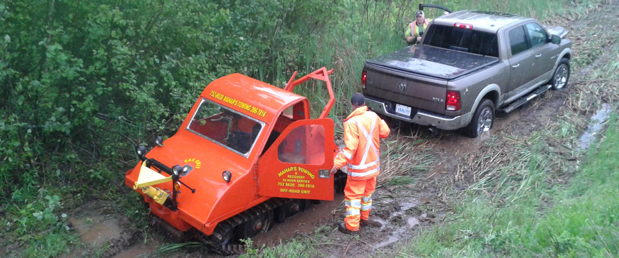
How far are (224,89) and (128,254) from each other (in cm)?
221

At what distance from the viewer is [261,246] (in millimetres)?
5926

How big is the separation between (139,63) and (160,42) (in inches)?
31.0

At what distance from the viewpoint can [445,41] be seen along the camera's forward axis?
903 centimetres

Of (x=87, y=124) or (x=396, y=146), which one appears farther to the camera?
(x=396, y=146)

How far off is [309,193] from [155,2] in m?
3.31

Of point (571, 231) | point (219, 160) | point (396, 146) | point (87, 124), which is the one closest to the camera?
point (571, 231)

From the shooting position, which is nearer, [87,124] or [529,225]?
[529,225]

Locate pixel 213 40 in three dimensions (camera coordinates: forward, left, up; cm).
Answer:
(804, 154, 140)

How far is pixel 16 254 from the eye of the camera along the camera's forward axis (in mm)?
5430

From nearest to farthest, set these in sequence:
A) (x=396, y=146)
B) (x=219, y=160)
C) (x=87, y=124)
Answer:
1. (x=219, y=160)
2. (x=87, y=124)
3. (x=396, y=146)

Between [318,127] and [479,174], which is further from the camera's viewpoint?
[479,174]

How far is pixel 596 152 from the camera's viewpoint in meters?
7.13

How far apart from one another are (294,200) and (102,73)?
2867 mm

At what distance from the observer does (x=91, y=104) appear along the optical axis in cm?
613

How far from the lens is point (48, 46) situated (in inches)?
213

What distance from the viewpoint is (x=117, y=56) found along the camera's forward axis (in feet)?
20.0

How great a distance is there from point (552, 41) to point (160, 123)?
709 centimetres

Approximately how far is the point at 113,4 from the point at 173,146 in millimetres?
2069

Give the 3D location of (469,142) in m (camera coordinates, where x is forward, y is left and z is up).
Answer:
(8.26, -2.62, -0.22)

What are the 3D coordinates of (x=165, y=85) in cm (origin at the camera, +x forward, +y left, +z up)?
(692, 198, 60)

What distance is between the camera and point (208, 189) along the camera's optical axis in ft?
17.6

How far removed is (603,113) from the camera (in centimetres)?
905
